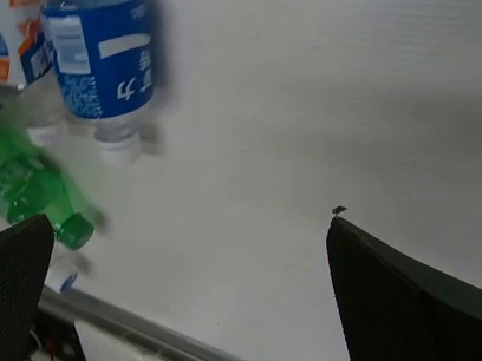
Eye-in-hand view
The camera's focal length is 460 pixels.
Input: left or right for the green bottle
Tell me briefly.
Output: Looks like left.
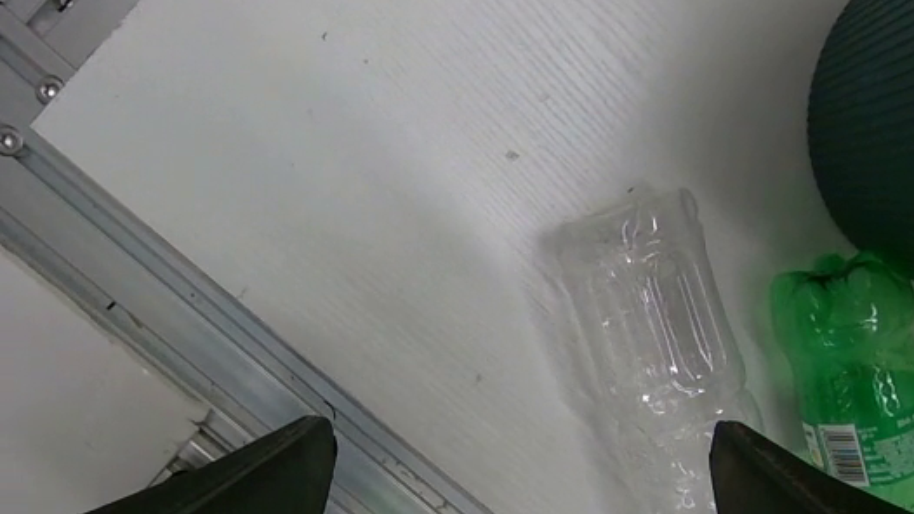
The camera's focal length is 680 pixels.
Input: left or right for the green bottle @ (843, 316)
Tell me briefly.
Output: Looks like right.
